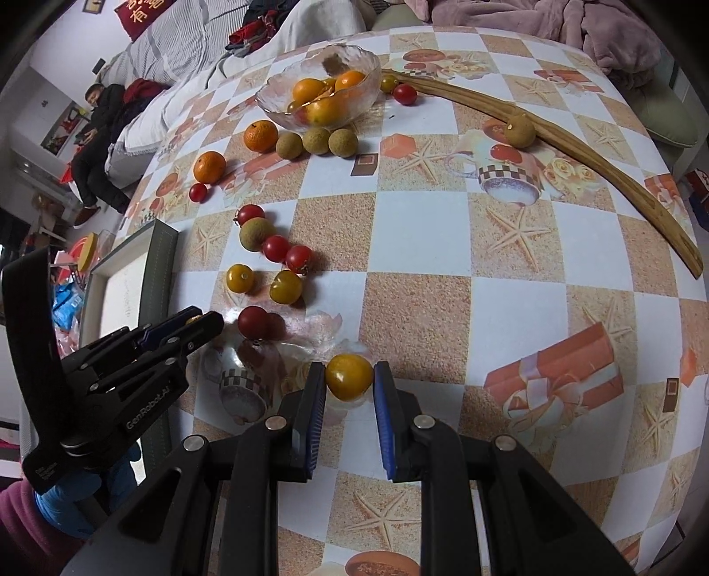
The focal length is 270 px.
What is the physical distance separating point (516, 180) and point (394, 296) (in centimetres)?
12.8

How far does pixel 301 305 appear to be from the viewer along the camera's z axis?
0.182 metres

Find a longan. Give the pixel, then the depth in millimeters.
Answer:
(521,130), 143 millimeters

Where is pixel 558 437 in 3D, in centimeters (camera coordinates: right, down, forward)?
(12.3, 7.9, 10.9)

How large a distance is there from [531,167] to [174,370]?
0.268m

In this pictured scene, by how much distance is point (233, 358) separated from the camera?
18.8 centimetres

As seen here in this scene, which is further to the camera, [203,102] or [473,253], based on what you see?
[203,102]

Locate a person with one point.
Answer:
(97, 146)

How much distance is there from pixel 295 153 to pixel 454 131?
0.140 meters

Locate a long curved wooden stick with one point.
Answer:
(576, 146)

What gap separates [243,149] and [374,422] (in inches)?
11.89

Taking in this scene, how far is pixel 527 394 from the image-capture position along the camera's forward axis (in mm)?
123

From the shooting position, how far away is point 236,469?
53 mm

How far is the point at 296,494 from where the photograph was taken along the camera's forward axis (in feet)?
0.484

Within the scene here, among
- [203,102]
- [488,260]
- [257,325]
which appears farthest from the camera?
[203,102]

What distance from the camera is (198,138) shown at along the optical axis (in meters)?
0.316

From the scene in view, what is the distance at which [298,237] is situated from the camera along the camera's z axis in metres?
0.198

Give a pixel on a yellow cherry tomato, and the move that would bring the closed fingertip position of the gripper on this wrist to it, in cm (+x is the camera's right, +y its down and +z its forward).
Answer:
(348, 377), offset (-0.1, -0.6, -2.1)

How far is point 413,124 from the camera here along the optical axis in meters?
0.196

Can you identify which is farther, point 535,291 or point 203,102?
point 203,102

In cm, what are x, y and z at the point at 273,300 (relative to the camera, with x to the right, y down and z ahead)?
(-4.9, -0.1, 17.6)
